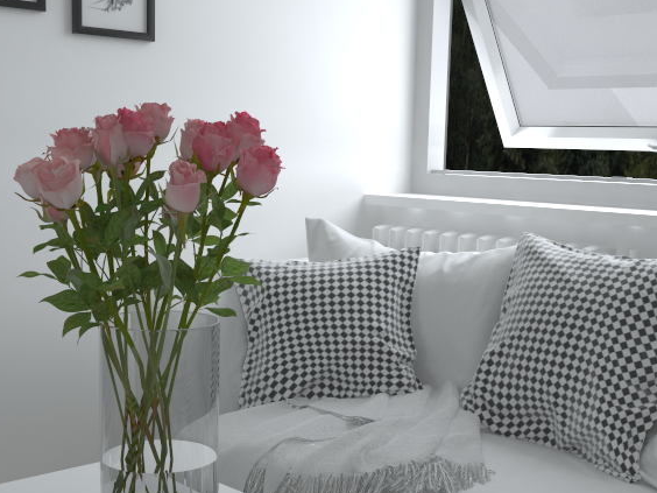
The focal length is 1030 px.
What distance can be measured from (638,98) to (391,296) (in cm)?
116

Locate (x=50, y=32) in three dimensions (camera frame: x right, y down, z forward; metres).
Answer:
(-0.63, -0.48, 2.39)

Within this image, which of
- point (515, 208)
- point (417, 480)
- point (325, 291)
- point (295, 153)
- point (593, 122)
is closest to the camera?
point (417, 480)

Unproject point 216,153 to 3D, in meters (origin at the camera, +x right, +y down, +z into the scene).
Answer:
(-0.14, -0.12, 1.34)

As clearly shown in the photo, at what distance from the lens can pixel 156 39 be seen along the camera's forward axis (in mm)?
2583

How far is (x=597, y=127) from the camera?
322 cm

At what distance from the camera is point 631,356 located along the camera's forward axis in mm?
2007

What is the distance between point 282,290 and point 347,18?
1.01m

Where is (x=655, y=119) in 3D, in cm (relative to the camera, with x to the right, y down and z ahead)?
(97, -37, 307)

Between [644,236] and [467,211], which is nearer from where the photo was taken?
[644,236]

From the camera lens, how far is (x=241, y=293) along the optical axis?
2458mm

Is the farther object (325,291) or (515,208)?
(515,208)

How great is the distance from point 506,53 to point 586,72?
11.2 inches

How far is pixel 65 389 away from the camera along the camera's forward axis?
2.48 meters

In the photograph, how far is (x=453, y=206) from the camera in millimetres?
2891

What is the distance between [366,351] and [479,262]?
1.18 feet

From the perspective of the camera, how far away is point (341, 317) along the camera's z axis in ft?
7.71

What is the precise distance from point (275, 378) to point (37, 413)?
58 cm

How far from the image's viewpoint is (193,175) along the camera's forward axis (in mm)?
1226

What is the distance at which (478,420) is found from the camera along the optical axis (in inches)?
86.4

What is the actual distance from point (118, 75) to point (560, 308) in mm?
1185

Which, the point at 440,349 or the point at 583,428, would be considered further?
the point at 440,349

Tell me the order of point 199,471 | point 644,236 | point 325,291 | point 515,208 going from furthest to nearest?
point 515,208 > point 644,236 > point 325,291 > point 199,471
